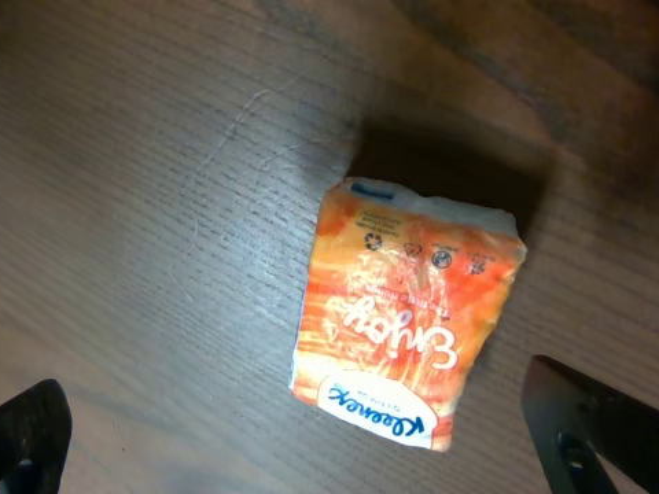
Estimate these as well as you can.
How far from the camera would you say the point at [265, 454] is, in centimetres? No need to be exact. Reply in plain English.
Along the camera's viewing axis, the point at [265, 454] is 20 centimetres out.
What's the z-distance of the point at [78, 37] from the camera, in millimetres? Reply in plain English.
The z-distance from the camera to the point at [78, 37] is 143 millimetres.
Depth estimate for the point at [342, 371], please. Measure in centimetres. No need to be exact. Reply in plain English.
The camera sees the point at [342, 371] at a depth of 13 centimetres.
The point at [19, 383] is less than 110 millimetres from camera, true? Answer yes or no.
No
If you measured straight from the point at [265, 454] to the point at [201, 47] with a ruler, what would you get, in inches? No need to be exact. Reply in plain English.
The Euclidean distance from the point at [265, 454] to the point at [201, 47] measures 7 inches.
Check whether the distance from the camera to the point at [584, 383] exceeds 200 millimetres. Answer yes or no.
No
